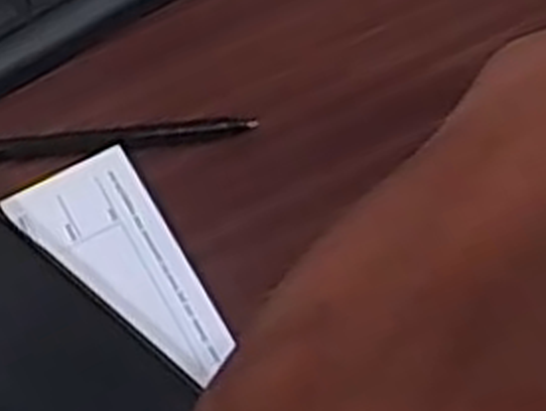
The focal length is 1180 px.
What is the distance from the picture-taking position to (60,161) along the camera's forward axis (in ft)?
1.503

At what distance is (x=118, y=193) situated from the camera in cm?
45.0

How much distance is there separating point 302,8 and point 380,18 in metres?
0.031

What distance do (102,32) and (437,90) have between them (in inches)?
5.40

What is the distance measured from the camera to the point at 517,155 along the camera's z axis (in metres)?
0.156

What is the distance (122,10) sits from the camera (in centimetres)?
48.3

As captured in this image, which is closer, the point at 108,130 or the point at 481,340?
the point at 481,340

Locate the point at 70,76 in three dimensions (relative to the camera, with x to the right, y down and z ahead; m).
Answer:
(-0.082, -0.053, 0.474)

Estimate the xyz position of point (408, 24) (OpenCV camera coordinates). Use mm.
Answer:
(54, -73, 482)

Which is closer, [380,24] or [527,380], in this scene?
[527,380]

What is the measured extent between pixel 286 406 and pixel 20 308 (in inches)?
11.52

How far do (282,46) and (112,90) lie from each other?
0.072 meters

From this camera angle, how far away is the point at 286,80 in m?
0.479

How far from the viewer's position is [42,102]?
0.469 metres

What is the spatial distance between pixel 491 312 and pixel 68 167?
34.3cm

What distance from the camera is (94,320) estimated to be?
16.33 inches

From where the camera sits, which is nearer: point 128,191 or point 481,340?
point 481,340

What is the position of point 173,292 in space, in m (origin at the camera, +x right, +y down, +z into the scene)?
(-0.037, 0.032, 0.431)

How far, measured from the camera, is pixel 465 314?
13.2 centimetres

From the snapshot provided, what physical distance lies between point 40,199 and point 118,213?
0.031 meters

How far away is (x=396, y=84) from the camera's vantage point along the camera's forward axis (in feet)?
1.566
